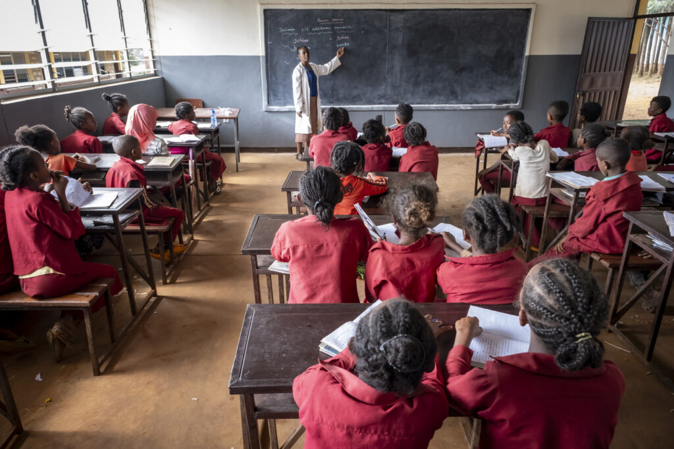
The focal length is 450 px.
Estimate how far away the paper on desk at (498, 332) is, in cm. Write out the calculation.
Edge pixels: (469, 344), (529, 344)
True size ≈ 17.8 cm
Size in the image = 529 − 469 = 60 px
Distance from the camera = focal length × true size ÷ size in the image = 450 × 17.8 ÷ 60 = 133.5 cm
